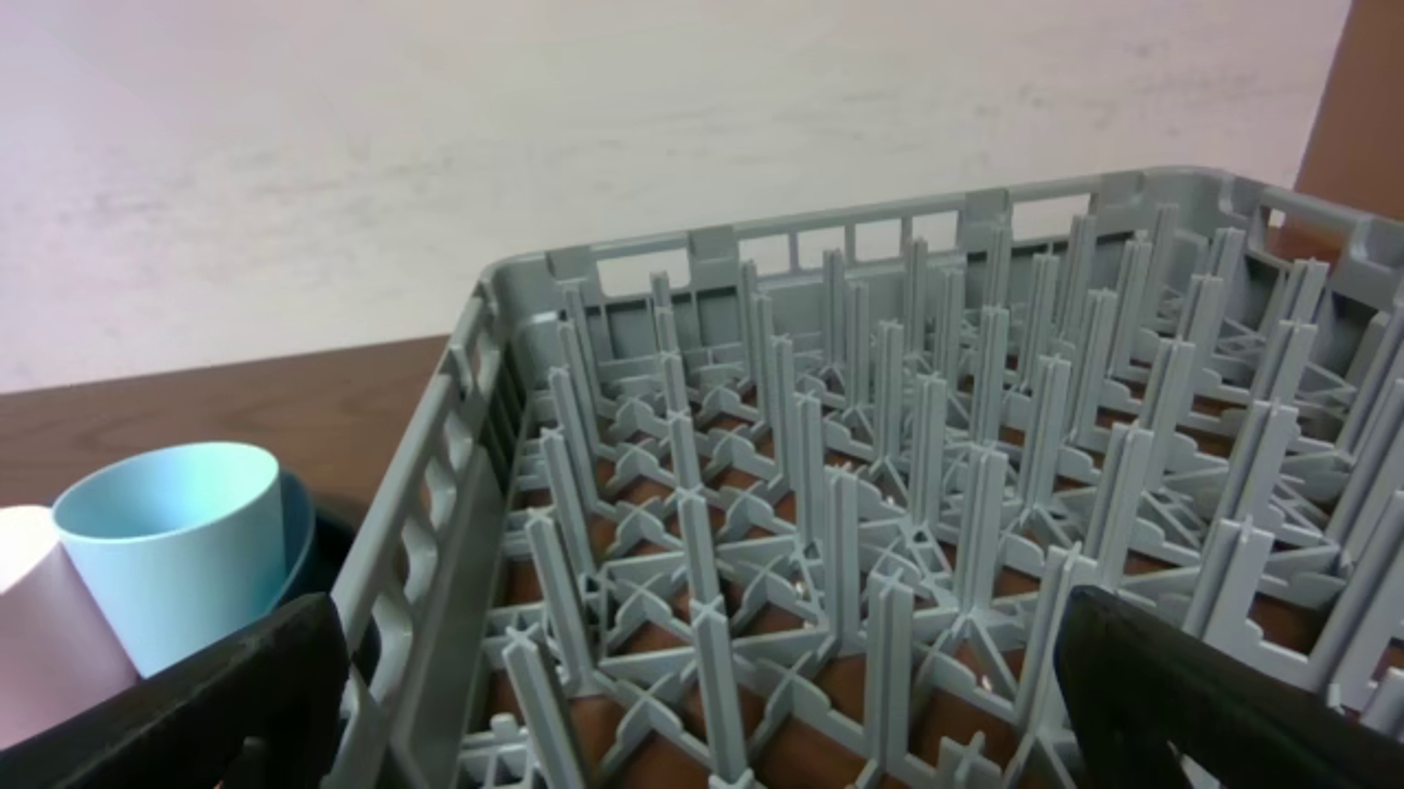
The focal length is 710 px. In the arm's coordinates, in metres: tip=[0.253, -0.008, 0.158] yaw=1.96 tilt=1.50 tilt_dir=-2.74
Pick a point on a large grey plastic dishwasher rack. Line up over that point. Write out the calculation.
Large grey plastic dishwasher rack: at (768, 472)
Going straight down, the gripper lands: below the image
Offset right in the image ≈ 0.017 m
Offset up in the image ≈ 0.254 m
Image right, in the arm's axes = (cos(yaw), sin(yaw)) = (cos(1.96), sin(1.96)) = (-0.379, 0.925)
Image up, in the arm's axes = (-sin(yaw), cos(yaw)) = (-0.925, -0.379)
Move = offset right · image right + offset up · image up = 0.017 · (-0.379, 0.925) + 0.254 · (-0.925, -0.379) = (-0.241, -0.081) m
Target = tip + move = (0.253, -0.008) + (-0.241, -0.081) = (0.012, -0.089) m
Length of the move = √((-0.241)² + (-0.081)²) = 0.254 m
Already lined up (within 0.02 m)? 0.254 ≥ 0.02, so no
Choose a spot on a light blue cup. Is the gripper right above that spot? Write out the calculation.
Light blue cup: at (154, 500)
Going straight down, the gripper lands: below the image
Offset right in the image ≈ -0.248 m
Offset up in the image ≈ 0.176 m
Image right, in the arm's axes = (cos(yaw), sin(yaw)) = (cos(1.96), sin(1.96)) = (-0.379, 0.925)
Image up, in the arm's axes = (-sin(yaw), cos(yaw)) = (-0.925, -0.379)
Move = offset right · image right + offset up · image up = -0.248 · (-0.379, 0.925) + 0.176 · (-0.925, -0.379) = (-0.069, -0.296) m
Target = tip + move = (0.253, -0.008) + (-0.069, -0.296) = (0.184, -0.304) m
Length of the move = √((-0.069)² + (-0.296)²) = 0.304 m
Lined up (within 0.02 m)? 0.304 ≥ 0.02, so no
